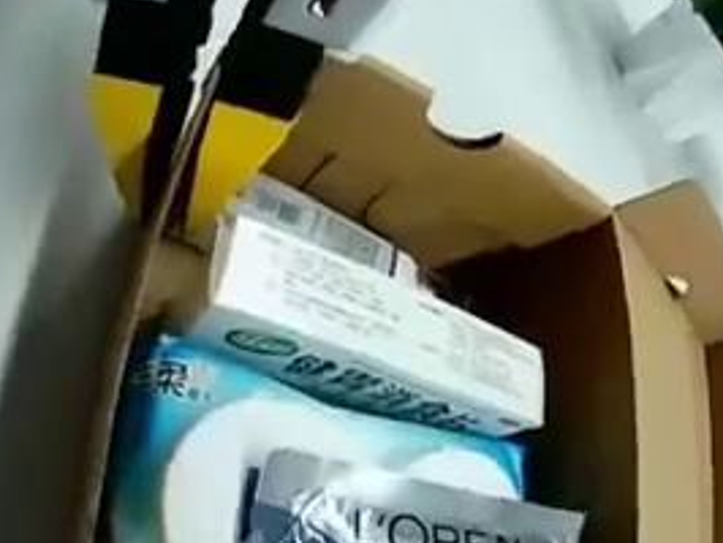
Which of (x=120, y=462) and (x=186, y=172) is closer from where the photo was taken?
(x=120, y=462)

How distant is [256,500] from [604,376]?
0.437ft

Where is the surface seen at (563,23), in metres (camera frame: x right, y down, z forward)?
(0.215, -0.282, 0.556)

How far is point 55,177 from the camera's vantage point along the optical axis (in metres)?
0.201

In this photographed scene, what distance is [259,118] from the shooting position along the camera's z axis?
0.150 meters

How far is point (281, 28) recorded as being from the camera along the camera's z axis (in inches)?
5.35

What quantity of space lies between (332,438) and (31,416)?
0.341ft

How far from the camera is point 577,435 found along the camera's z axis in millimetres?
190

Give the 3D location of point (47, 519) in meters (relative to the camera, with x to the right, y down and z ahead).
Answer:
(-0.101, 0.074, 0.151)

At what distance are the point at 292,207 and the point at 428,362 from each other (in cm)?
7.9

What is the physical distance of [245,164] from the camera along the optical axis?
15.7cm

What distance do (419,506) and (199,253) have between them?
4.79 inches

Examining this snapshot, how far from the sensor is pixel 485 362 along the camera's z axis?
17.8 centimetres

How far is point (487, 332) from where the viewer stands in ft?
0.602

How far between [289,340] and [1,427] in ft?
0.335

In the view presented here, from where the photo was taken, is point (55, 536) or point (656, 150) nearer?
point (55, 536)

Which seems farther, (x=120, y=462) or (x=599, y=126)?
(x=599, y=126)

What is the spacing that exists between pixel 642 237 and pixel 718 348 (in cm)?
12.7

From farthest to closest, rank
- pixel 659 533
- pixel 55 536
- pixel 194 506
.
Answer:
pixel 659 533 > pixel 55 536 > pixel 194 506

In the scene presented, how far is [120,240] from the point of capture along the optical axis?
20.4cm

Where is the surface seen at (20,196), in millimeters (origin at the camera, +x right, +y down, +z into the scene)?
(-127, -37, 192)

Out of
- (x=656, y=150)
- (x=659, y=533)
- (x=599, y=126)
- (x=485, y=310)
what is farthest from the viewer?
(x=656, y=150)

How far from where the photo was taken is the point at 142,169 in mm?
159
